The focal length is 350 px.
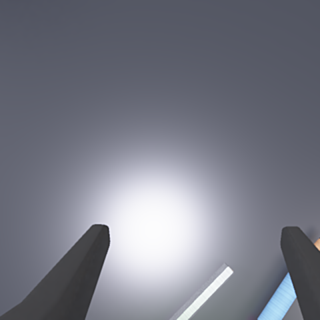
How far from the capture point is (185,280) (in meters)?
0.242

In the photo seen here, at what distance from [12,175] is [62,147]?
3.6 cm

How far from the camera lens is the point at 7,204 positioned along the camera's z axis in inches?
9.60

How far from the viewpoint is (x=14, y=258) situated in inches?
9.42

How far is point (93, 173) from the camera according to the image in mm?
249

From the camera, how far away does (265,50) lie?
0.877ft

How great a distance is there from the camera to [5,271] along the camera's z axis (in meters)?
0.238

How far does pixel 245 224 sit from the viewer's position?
248mm

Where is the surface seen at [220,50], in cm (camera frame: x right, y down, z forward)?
(4.6, -8.2, 26.5)

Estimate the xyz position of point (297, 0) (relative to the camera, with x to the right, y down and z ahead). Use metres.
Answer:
(0.110, -0.127, 0.274)

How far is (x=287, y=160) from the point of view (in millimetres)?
256

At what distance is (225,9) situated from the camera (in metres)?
0.270

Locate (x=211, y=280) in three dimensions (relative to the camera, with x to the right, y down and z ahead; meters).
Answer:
(0.035, 0.081, 0.236)
